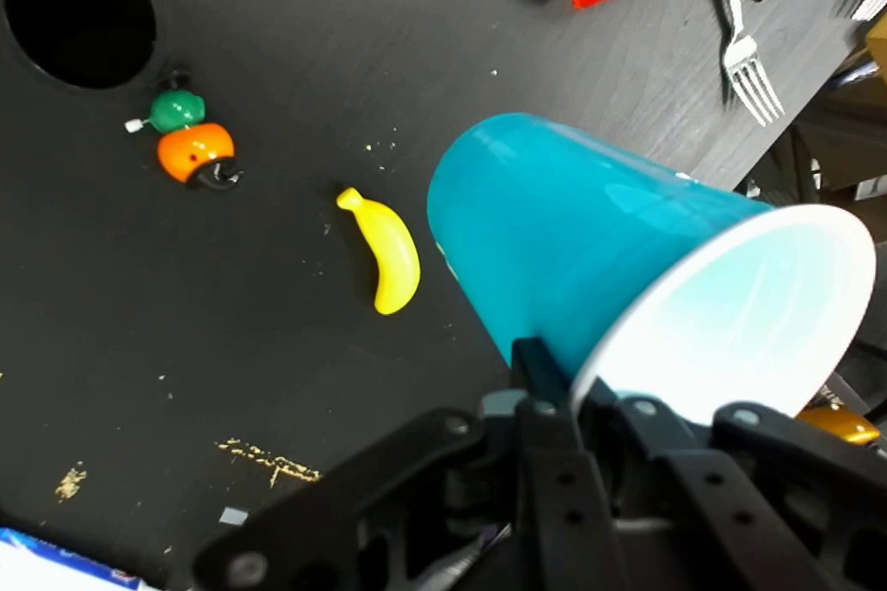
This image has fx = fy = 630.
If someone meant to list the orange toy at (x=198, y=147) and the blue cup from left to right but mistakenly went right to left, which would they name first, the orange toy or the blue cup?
The blue cup.

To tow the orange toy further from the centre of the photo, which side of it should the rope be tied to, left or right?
Left.

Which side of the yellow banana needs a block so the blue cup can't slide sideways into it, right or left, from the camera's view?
Right.

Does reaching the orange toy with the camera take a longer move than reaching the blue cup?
Yes.

